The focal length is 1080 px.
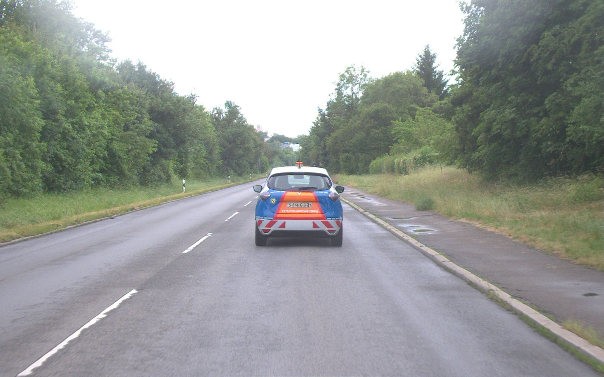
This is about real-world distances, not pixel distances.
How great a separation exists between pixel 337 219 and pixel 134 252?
3762 mm

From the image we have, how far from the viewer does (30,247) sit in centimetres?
2243

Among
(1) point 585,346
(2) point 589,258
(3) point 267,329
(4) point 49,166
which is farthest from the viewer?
(4) point 49,166

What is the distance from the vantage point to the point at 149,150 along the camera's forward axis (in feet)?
207

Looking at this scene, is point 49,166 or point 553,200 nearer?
point 553,200

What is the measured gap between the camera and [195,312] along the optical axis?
11263mm

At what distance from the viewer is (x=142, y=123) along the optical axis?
61.9 metres

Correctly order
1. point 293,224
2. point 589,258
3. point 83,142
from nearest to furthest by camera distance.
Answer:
point 589,258 → point 293,224 → point 83,142

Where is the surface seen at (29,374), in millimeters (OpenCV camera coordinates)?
(-1972, 1372, 7855)

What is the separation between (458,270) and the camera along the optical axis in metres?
16.1

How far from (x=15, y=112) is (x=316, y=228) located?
27.3 m

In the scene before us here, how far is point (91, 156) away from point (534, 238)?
119 feet

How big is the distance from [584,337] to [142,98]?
54830 mm

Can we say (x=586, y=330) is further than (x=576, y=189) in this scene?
No

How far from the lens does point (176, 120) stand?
7510 centimetres

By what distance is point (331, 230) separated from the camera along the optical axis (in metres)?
19.8

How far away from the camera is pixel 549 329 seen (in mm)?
10096

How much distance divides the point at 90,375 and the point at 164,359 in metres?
0.82

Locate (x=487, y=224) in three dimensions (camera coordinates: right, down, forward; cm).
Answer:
(443, 94, 2544)

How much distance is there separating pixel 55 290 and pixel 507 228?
12330 mm

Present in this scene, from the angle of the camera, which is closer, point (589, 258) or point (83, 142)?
point (589, 258)

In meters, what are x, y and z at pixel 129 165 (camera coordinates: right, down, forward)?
(-9.65, -1.11, 60.91)

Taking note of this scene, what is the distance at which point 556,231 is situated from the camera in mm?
20510
